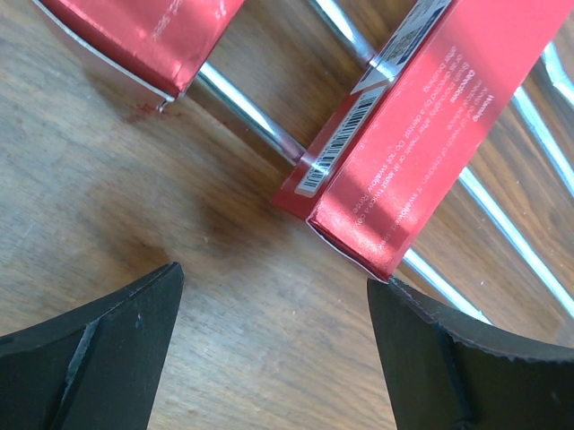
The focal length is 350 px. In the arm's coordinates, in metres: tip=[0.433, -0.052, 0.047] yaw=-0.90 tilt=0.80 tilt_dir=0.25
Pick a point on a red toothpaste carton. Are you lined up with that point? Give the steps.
Red toothpaste carton: at (371, 179)
Spot straight below the gripper: (251, 258)
Offset right in the image ≈ 0.017 m
Offset up in the image ≈ 0.041 m
Image right, in the arm's axes = (cos(yaw), sin(yaw)) = (cos(-0.90), sin(-0.90)) = (0.622, -0.783)
Image up, in the arm's axes = (-sin(yaw), cos(yaw)) = (0.783, 0.622)
Move = offset right × image right + offset up × image up = 0.017 × (0.622, -0.783) + 0.041 × (0.783, 0.622) = (0.043, 0.012) m
Goal = tip + move = (0.433, -0.052) + (0.043, 0.012) = (0.476, -0.040) m
Length of the move = √(0.043² + 0.012²) = 0.045 m
Lined up (within 0.02 m)? 0.045 ≥ 0.02, so no
